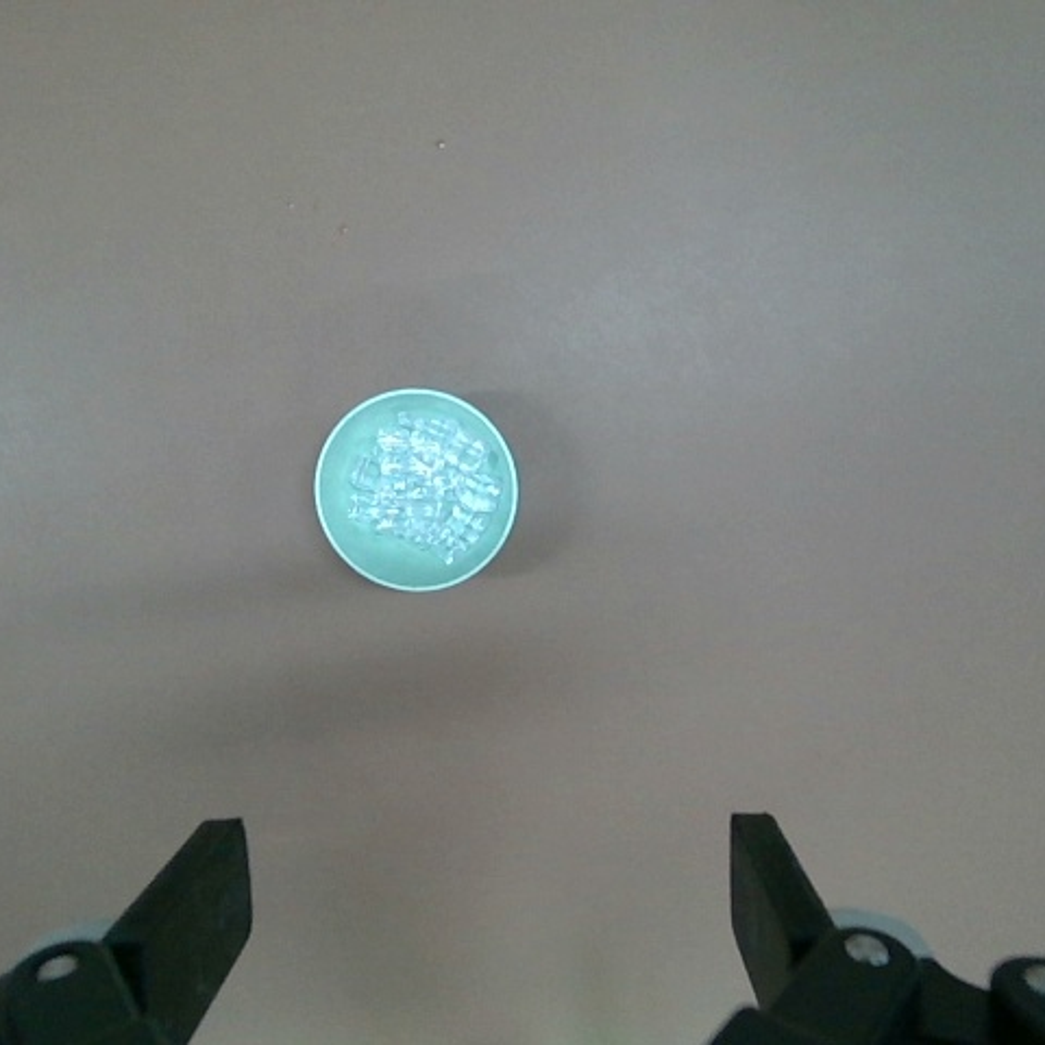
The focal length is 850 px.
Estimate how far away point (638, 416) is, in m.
0.602
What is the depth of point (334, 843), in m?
0.648
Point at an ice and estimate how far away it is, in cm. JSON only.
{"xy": [414, 486], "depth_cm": 58.3}
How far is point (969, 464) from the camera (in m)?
0.606
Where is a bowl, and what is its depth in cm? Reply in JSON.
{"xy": [327, 497], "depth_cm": 57.3}
